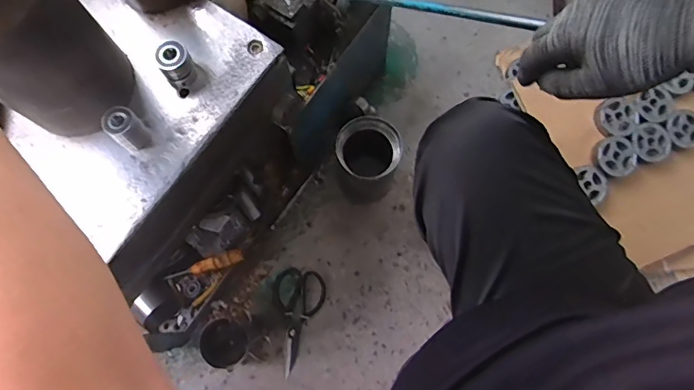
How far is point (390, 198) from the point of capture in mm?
998

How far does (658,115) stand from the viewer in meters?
0.923

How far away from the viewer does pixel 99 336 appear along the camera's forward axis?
0.734 ft

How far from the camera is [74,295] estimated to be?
0.736 ft

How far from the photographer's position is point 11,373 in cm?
18.7

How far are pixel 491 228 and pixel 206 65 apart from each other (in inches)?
15.41

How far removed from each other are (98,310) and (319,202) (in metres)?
0.770

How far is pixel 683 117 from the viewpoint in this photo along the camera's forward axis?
92.5cm

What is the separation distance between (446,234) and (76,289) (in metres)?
0.400

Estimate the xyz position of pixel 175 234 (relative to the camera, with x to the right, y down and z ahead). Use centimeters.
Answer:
(-22.8, 5.3, 61.2)

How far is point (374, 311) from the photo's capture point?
3.063 feet

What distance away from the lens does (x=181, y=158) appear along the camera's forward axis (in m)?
0.540

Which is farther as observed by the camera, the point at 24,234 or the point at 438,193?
the point at 438,193

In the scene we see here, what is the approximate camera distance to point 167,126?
1.825 feet

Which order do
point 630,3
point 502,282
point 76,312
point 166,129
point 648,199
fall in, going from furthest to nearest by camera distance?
point 648,199 > point 166,129 > point 502,282 > point 630,3 > point 76,312

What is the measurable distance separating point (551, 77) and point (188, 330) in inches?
31.30

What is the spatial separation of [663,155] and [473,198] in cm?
64.0

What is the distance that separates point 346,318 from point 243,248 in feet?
0.826

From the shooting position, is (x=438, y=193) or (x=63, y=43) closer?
(x=63, y=43)

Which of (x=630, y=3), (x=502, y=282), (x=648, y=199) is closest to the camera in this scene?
(x=630, y=3)

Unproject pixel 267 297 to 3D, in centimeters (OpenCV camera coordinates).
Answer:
(-15.4, 19.9, 89.7)

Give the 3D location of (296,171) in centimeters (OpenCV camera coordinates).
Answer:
(-10.7, -5.0, 98.3)

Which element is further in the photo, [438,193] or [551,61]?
[438,193]
